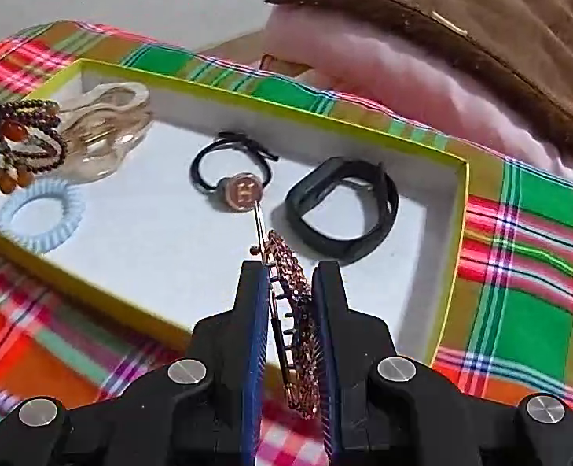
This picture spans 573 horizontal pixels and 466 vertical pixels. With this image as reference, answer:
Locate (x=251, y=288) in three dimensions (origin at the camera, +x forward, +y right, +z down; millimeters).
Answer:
(110, -8, 13)

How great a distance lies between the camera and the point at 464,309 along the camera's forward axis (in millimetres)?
235

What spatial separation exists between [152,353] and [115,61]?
0.858 feet

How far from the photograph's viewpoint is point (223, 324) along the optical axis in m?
0.10

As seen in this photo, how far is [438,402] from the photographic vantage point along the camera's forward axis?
71mm

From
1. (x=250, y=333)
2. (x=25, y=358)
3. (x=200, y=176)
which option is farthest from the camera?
(x=200, y=176)

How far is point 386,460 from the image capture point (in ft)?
0.23

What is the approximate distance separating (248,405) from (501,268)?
0.699 ft

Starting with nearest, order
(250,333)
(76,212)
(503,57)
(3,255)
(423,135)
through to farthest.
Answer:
1. (250,333)
2. (3,255)
3. (76,212)
4. (423,135)
5. (503,57)

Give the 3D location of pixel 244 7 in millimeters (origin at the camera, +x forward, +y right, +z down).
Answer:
(1182, -114, -593)

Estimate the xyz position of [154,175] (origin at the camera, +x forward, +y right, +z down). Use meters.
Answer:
(0.285, -0.080, -0.034)

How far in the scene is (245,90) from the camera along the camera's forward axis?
1.117 feet

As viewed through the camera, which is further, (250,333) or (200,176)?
(200,176)

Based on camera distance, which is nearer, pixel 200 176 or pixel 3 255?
pixel 3 255

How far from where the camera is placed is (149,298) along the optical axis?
0.23 metres

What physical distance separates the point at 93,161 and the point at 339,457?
25.0 cm

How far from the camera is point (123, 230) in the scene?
257 millimetres

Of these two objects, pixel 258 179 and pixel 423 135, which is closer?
pixel 258 179

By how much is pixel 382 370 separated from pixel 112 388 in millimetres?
157

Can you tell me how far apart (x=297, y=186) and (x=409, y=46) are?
0.807 feet

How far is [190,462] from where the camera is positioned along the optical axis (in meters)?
0.07

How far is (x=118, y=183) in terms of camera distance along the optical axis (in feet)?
0.92

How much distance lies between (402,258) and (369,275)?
21 mm
